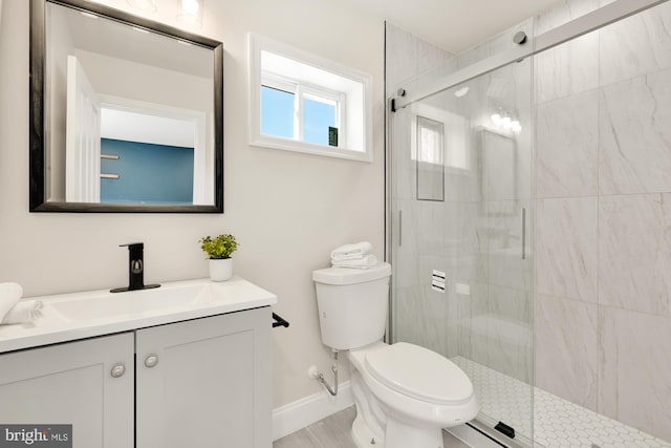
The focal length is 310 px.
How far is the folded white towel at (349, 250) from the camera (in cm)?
168.3
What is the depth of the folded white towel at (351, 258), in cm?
167.4
